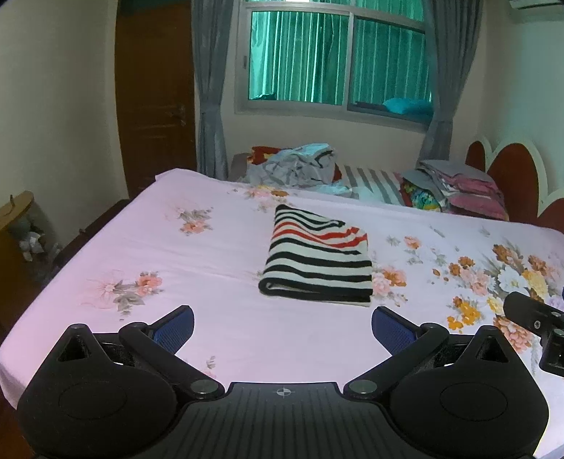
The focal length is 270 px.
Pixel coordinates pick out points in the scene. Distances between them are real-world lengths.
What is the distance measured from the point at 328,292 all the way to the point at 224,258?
0.236m

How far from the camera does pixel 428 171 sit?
1508mm

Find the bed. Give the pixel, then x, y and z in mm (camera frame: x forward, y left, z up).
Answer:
(176, 246), at (592, 245, -38)

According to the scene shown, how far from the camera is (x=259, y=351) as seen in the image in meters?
0.385

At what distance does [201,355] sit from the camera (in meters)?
0.367

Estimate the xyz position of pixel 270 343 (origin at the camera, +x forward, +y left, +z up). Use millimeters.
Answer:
(400, 18, -179)

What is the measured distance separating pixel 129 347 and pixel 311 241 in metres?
0.522

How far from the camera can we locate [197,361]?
0.358 meters

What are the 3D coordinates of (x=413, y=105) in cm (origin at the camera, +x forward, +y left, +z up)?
(199.4, -115.4, 110.1)

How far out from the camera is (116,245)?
1.846 ft

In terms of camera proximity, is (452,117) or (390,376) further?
(452,117)

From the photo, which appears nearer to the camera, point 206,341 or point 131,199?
point 206,341

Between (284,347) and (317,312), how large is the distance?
94 mm

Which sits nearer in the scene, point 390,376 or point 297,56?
point 390,376

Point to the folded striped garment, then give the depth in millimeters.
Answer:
(317, 263), 529 millimeters

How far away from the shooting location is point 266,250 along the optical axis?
2.013 ft

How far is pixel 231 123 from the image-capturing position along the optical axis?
203.2 centimetres

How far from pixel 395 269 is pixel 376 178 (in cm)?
146.5

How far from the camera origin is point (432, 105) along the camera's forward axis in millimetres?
1822
